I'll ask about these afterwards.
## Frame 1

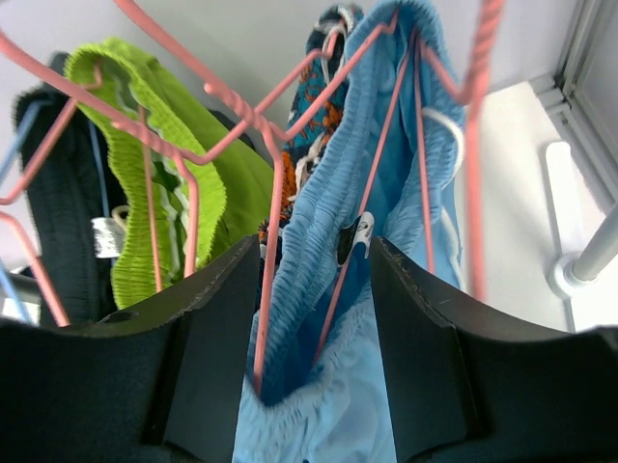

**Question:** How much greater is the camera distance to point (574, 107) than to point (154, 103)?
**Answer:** By about 24.1 centimetres.

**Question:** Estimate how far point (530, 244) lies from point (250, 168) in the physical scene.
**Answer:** roughly 38.0 centimetres

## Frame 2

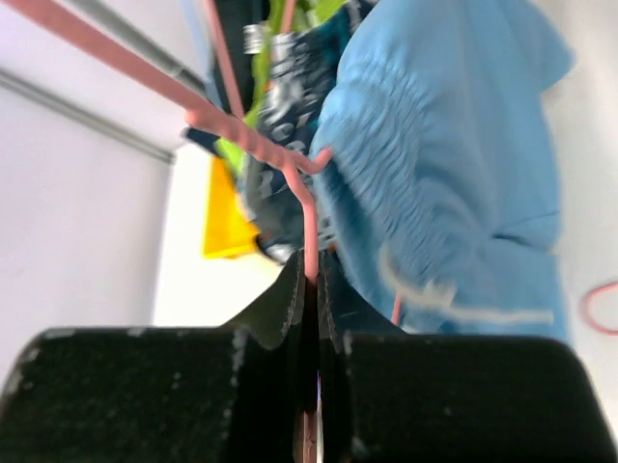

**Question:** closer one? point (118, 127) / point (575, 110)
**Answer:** It's point (575, 110).

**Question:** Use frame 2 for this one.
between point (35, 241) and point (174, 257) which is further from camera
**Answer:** Point (174, 257) is the more distant one.

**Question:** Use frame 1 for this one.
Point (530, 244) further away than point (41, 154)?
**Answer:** yes

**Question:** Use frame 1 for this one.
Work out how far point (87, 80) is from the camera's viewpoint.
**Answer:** It's 30.2 centimetres away.

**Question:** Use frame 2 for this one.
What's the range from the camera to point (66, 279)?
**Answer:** It's 82.8 centimetres away.

